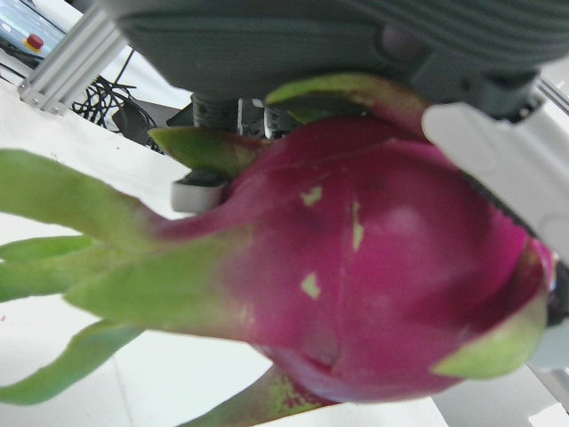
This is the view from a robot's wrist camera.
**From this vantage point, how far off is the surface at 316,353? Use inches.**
The surface at 316,353 sits about 3.8 inches away.

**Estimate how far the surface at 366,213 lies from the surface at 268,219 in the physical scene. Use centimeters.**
2.4 centimeters or so.

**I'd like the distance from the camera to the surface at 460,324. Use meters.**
About 0.092 meters from the camera.

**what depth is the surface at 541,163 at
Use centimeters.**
The camera is 7.2 centimeters from the surface at 541,163.

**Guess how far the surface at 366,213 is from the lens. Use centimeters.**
9.2 centimeters.

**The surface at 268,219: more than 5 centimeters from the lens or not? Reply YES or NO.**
YES

